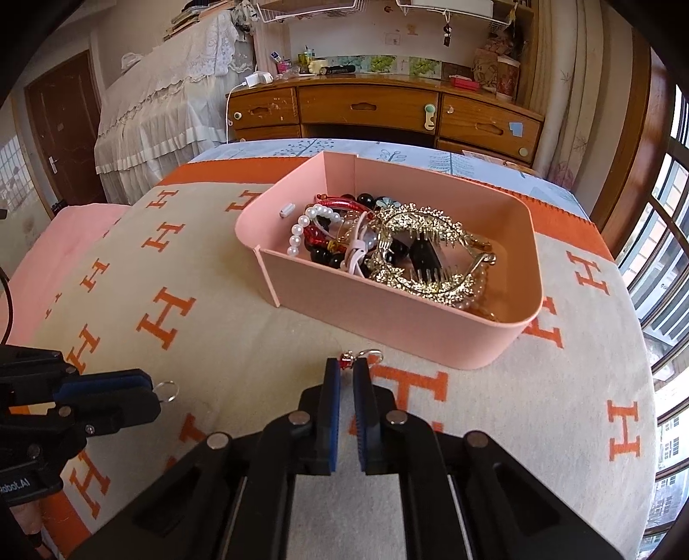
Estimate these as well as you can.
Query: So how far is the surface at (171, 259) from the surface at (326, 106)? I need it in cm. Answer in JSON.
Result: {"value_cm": 83.0}
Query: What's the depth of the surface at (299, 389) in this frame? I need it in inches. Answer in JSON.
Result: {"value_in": 5.1}
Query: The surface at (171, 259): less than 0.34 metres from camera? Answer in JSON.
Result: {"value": true}
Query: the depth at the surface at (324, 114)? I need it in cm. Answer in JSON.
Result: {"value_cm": 76.7}
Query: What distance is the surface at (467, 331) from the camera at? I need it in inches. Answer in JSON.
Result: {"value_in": 4.1}
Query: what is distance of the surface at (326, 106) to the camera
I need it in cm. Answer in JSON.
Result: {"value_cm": 74.0}
